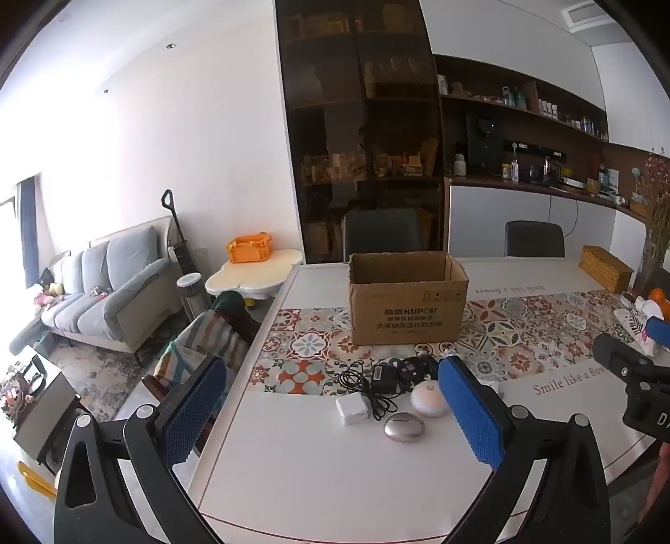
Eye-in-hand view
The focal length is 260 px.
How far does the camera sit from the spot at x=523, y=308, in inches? 22.4 in
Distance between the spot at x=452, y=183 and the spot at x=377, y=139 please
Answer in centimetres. 49.9 cm
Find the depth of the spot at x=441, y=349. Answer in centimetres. 49.9 cm
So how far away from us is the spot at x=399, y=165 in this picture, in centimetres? 137.6 cm
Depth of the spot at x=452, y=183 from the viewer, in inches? 45.9 in
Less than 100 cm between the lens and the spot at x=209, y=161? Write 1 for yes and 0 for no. 0
